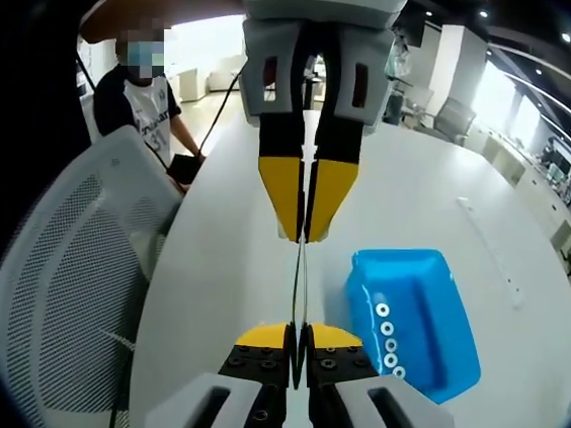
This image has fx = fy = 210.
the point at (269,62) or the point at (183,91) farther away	point at (183,91)
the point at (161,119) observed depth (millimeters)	671
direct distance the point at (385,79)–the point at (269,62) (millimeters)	60
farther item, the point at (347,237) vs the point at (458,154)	point at (458,154)
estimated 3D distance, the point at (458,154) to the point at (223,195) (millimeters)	869
